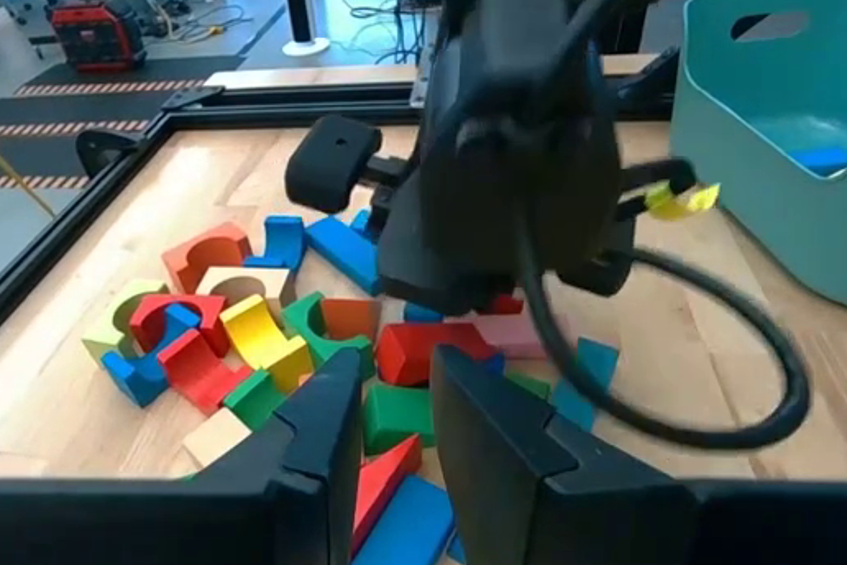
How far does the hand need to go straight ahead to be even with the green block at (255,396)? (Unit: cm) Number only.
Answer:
16
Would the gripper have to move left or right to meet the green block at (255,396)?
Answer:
left
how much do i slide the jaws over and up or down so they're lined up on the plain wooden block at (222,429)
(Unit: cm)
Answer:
left by 8 and down by 11
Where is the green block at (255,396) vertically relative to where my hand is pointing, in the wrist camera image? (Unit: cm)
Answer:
down by 10
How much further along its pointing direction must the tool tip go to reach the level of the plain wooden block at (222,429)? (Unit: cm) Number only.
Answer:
14
